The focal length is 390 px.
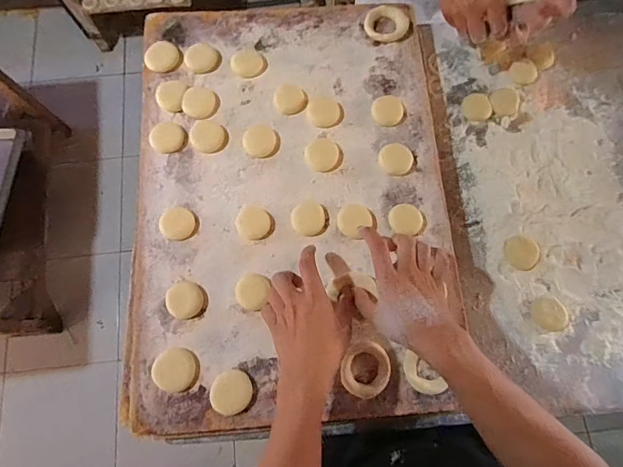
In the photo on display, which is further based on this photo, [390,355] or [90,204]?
[90,204]

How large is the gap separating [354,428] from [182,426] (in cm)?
22.0

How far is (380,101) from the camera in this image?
56.8cm

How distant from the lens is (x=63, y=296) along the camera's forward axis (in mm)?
1466

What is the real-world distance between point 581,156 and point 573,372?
326 millimetres

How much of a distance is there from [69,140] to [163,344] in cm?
146.0

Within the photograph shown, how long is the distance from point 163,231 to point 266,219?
140 mm

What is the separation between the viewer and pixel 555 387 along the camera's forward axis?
525mm

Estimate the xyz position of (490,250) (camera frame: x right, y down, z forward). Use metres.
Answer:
(0.265, 0.025, 0.581)

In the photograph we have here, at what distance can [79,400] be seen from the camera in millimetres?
1422

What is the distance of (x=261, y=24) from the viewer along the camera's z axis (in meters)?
0.622

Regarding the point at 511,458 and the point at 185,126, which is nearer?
the point at 511,458

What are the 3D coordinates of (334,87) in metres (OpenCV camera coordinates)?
(0.035, -0.221, 0.591)

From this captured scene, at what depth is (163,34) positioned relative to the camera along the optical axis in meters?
0.607

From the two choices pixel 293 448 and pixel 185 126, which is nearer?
pixel 293 448

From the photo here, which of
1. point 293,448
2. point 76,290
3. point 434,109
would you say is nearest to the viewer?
point 293,448

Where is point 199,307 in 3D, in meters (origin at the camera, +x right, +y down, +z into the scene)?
(-0.146, 0.096, 0.507)

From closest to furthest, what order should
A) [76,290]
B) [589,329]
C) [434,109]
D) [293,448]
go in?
[293,448] < [589,329] < [434,109] < [76,290]

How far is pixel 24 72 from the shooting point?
2.019m

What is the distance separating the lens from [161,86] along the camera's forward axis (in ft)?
1.897

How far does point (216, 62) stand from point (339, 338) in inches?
17.67

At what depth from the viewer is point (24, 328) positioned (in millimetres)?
1319

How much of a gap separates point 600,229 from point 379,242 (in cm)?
37.9
